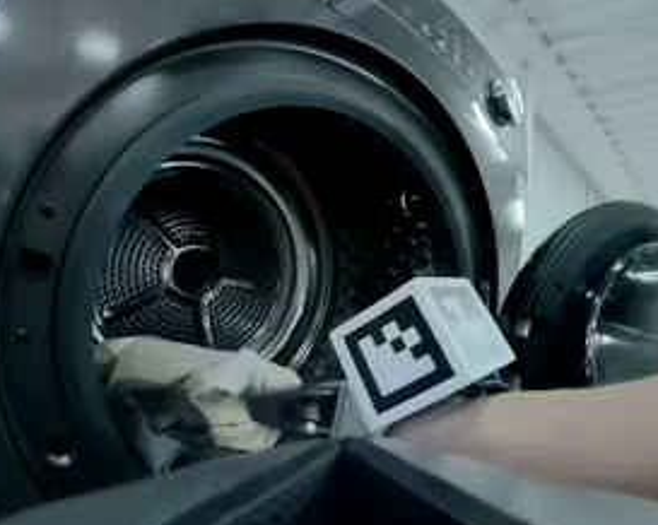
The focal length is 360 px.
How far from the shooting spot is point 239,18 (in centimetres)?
21.6

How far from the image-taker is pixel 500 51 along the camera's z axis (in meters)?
2.041

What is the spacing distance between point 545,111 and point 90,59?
3.182 meters

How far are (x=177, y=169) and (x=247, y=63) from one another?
0.476 m

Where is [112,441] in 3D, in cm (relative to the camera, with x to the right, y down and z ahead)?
(-13.9, 11.5, 19.9)

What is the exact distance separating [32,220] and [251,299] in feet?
1.940

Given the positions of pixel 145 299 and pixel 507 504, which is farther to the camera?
pixel 145 299

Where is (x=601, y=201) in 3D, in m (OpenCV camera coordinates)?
(3.113, -0.707, 3.545)

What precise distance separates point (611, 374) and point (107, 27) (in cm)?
54.9

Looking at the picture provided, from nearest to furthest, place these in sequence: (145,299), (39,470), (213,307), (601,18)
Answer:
1. (39,470)
2. (145,299)
3. (213,307)
4. (601,18)

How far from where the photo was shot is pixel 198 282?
683mm

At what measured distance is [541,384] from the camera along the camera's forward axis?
367 mm

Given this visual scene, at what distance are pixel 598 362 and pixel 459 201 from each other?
242 millimetres

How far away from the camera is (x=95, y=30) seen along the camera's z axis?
171 millimetres

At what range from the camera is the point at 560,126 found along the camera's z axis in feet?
8.748

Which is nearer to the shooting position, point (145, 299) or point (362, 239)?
point (145, 299)

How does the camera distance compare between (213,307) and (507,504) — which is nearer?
(507,504)

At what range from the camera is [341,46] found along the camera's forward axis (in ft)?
0.888

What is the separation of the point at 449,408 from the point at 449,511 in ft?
0.443

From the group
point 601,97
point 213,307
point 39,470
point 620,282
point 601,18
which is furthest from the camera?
point 601,97

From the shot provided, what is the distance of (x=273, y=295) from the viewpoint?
78.0cm

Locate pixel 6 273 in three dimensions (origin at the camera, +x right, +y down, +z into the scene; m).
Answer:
(-0.176, 0.006, 0.160)

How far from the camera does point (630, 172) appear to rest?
3.452 metres
